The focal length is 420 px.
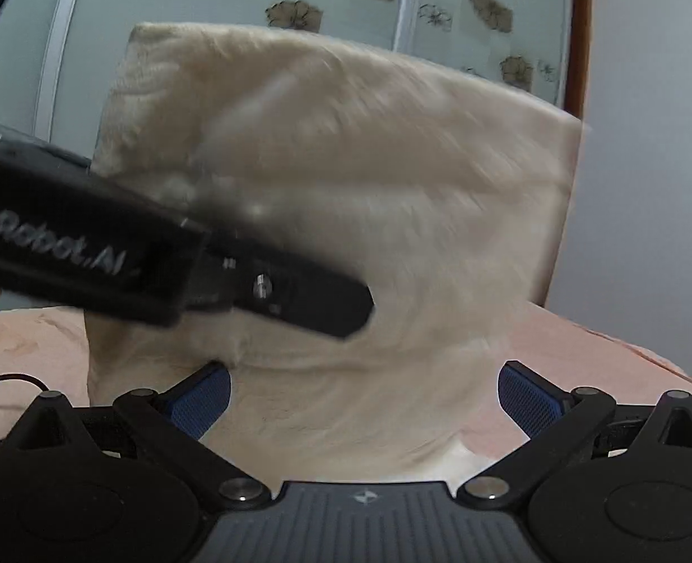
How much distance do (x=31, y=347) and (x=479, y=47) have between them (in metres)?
1.349

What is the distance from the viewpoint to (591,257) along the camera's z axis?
145.5 cm

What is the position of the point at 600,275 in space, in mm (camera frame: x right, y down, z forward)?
(994, -19, 1422)

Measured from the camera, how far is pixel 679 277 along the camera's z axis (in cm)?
113.0

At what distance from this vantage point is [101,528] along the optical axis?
0.144 ft

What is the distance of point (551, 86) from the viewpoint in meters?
1.377

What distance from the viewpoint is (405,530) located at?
5.0 centimetres

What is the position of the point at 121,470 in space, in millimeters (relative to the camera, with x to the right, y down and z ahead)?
(-38, 31, 57)

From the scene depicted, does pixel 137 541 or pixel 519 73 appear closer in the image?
pixel 137 541

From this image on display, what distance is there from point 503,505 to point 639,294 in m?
1.620

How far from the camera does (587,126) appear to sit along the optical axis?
1.418 metres

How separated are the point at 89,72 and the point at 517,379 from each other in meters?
0.882

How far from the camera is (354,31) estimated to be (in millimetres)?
897

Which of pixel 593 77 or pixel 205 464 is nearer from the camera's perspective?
pixel 205 464

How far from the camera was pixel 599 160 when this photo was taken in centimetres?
139.5

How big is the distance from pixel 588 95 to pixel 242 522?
1.871 m

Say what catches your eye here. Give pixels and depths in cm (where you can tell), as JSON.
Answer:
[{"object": "pants", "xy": [370, 184]}, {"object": "black cable", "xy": [13, 377]}, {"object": "bed", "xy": [622, 386], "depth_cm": 45.2}]

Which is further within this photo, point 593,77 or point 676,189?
point 593,77
